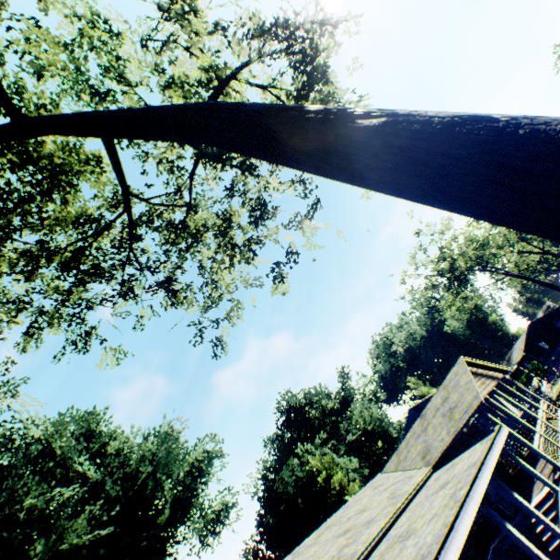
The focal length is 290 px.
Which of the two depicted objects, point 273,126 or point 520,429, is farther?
point 520,429

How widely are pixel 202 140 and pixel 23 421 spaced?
126 feet

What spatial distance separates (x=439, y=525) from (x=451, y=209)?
870cm

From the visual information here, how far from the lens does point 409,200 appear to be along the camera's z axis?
2052 millimetres

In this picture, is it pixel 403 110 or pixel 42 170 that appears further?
pixel 42 170

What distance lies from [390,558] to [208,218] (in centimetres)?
1356

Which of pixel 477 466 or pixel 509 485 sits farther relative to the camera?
pixel 509 485

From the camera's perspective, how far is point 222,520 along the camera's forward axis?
32.5 m

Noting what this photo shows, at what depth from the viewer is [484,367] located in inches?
793

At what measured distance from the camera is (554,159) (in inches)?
54.9

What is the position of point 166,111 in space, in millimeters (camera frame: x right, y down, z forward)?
(-1489, -2219, 3933)

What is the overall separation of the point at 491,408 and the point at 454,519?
18864 millimetres

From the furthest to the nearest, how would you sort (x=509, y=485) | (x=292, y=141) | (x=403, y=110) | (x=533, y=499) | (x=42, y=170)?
(x=509, y=485) → (x=533, y=499) → (x=42, y=170) → (x=292, y=141) → (x=403, y=110)

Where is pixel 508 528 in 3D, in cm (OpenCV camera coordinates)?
(647, 701, 813)

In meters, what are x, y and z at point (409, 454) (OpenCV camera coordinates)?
(8.02, 10.78, 17.91)

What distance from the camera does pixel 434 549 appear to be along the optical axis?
5.97 metres

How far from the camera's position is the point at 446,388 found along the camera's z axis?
18065mm

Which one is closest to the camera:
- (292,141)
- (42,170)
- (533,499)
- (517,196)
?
(517,196)

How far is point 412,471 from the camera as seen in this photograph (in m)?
15.7

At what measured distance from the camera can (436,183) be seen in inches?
70.8

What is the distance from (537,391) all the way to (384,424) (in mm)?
21490

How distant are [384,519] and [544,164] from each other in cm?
1365

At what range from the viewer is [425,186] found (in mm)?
1853
